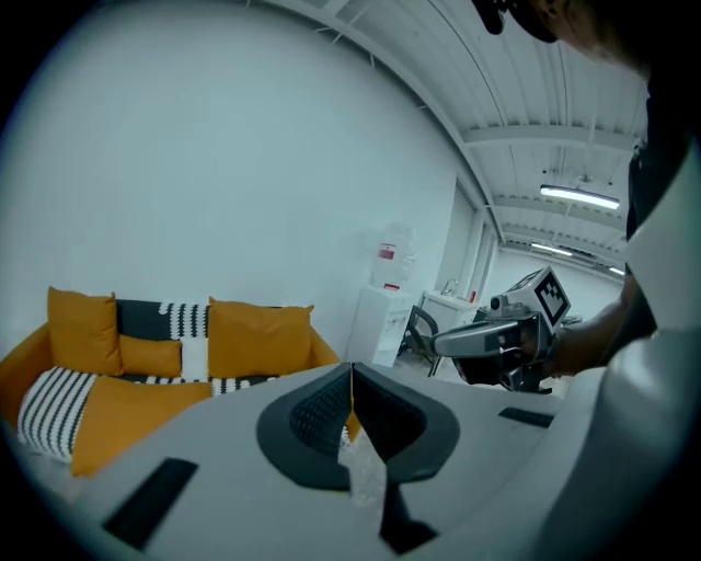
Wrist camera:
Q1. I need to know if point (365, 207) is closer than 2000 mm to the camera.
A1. Yes.

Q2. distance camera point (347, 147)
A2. About 921 mm.

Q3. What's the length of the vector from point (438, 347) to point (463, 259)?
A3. About 3675 mm.

